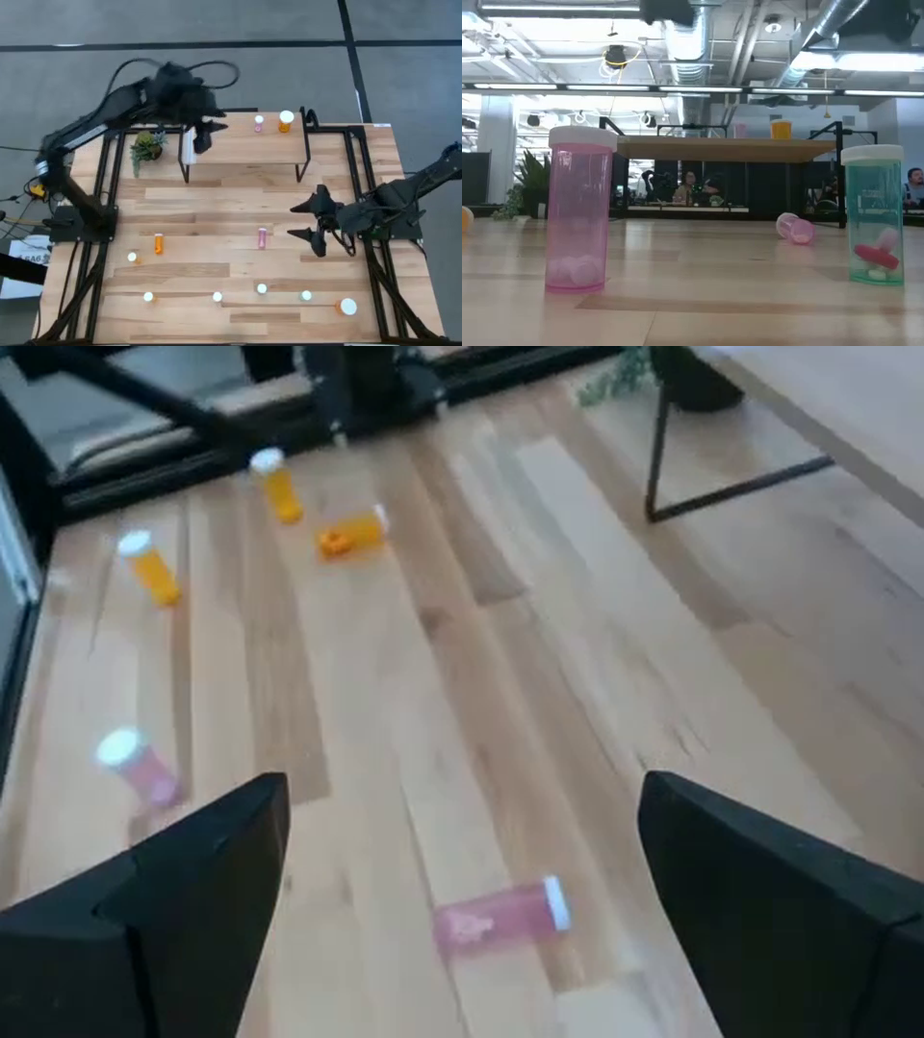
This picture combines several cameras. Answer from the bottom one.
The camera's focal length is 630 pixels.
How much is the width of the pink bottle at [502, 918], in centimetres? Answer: I'd say 2.6cm.
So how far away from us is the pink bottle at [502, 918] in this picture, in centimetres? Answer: The pink bottle at [502, 918] sits about 31.6cm away.
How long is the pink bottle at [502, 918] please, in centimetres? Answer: Roughly 7.1cm.
